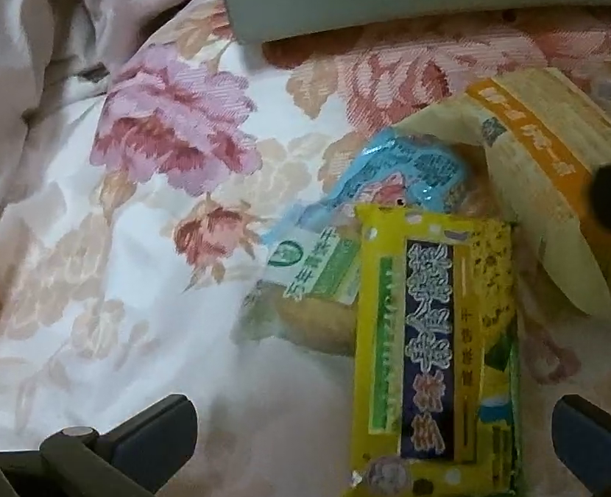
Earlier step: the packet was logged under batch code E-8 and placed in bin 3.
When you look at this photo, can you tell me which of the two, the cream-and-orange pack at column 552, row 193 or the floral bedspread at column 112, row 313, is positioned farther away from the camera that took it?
floral bedspread
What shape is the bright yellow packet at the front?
It is a long rectangle.
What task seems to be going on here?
Probably picking up packaged snacks
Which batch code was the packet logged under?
Batch code E-8
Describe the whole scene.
Several wrapped packets, which look like snacks, lie in a small pile on a white cloth printed with flowers. Dark gripper fingers come in from the bottom corners, and part of a grey-green object shows along the top edge.
